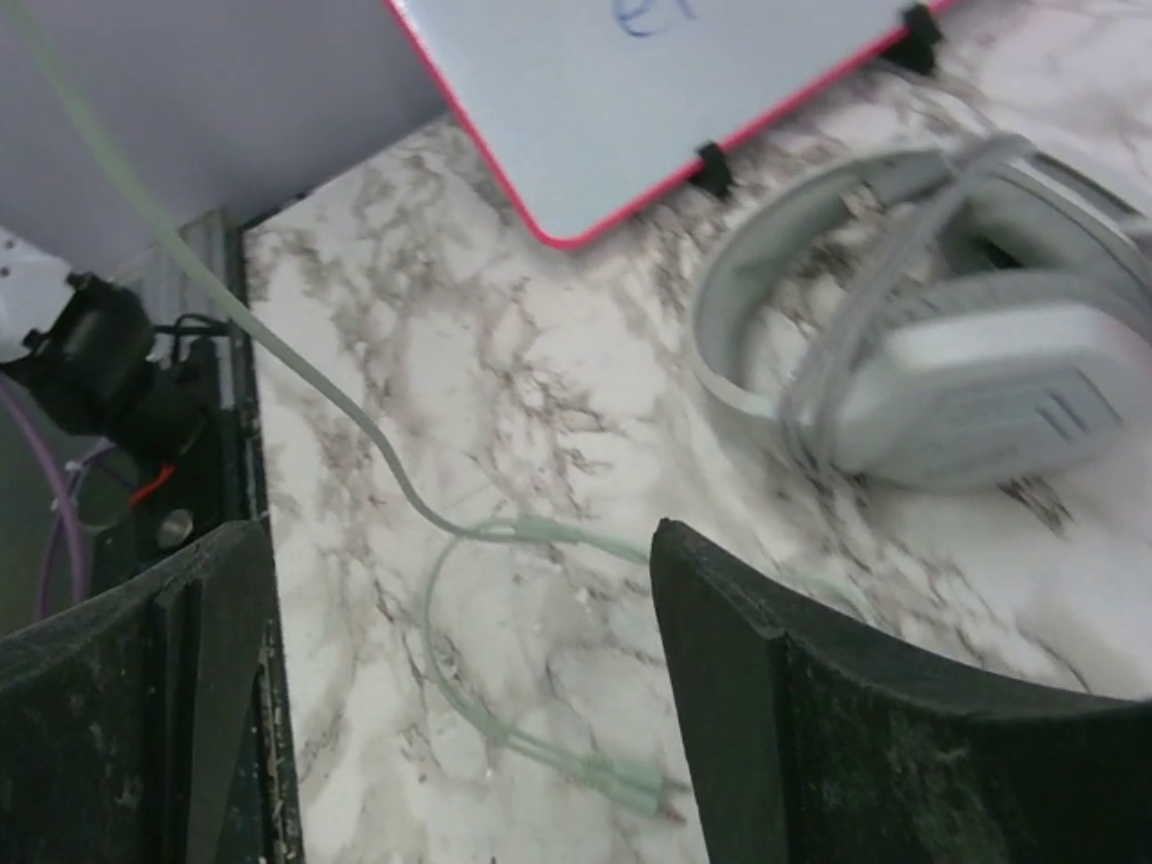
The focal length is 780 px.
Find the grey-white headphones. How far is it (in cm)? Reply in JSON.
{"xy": [976, 378], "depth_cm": 28.4}
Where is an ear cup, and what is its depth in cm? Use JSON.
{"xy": [987, 292], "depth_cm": 29.1}
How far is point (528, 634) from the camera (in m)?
0.401
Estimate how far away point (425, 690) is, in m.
0.408
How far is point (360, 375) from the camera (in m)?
0.562
